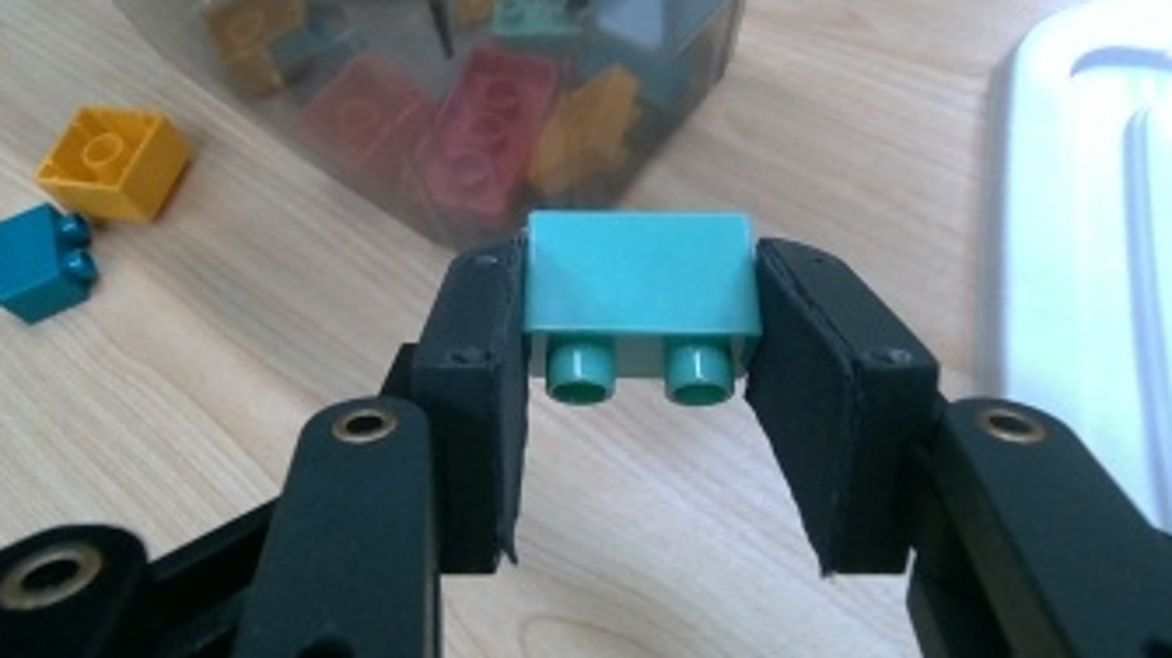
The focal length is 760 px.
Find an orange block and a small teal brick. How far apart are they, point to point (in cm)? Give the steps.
Orange block: at (113, 162), depth ≈ 23.9 cm
Small teal brick: at (36, 239), depth ≈ 23.2 cm
Gap across the image ≈ 3.1 cm
Depth gap = 23.9 - 23.2 = 0.7 cm
Total distance = sqrt(gap across the image^2 + depth gap^2) = sqrt(3.1^2 + 0.7^2) = 3.2 cm
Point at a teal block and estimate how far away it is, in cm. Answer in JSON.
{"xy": [638, 278], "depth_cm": 9.6}
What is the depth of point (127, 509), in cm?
20.0
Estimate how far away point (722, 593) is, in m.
0.177
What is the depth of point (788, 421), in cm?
8.4
